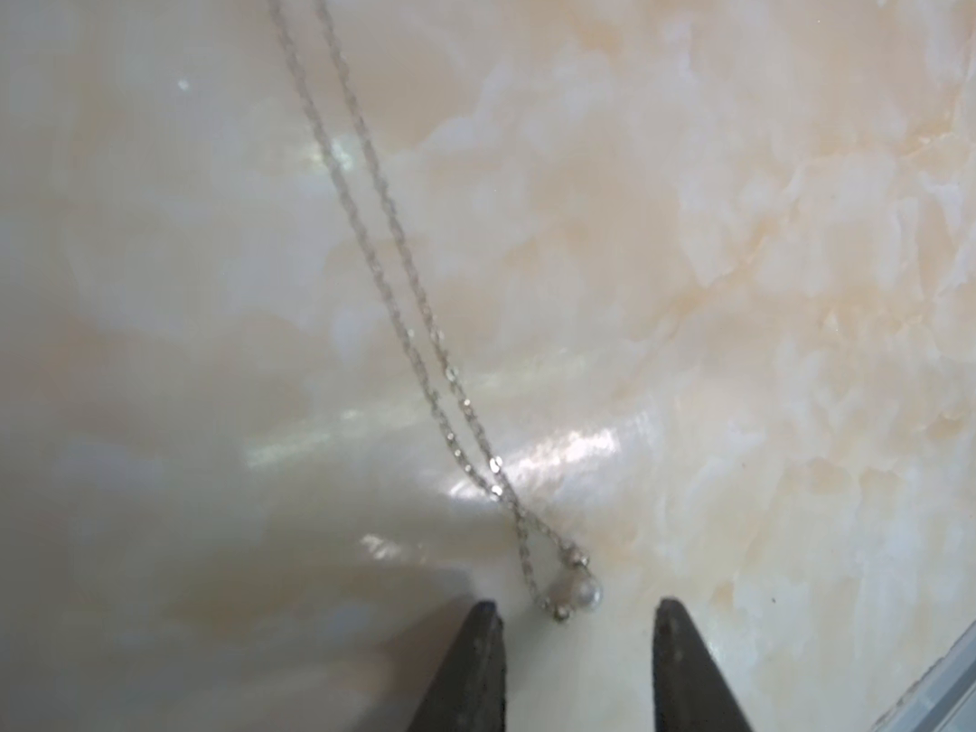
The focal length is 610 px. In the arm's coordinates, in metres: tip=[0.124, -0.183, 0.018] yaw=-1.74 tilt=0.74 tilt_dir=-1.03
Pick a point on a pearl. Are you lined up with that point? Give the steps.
Pearl: pixel (579, 593)
Where the gripper would land if lowered straight down: (545, 607)
Error right in the picture ≈ 0.007 m
Error up in the picture ≈ 0.000 m
Picture right, in the arm's axes = (cos(yaw), sin(yaw)) = (cos(-1.74), sin(-1.74)) = (-0.168, -0.986)
Picture up, in the arm's axes = (-sin(yaw), cos(yaw)) = (0.986, -0.168)
Move = error right × picture right + error up × picture up = 0.007 × (-0.168, -0.986) + 0.000 × (0.986, -0.168) = (-0.001, -0.007) m
New position = tip + move = (0.124, -0.183) + (-0.001, -0.007) = (0.123, -0.190) m
Distance to move = √((-0.001)² + (-0.007)²) = 0.007 m
Lined up (within 0.02 m)? 0.007 < 0.02, so yes
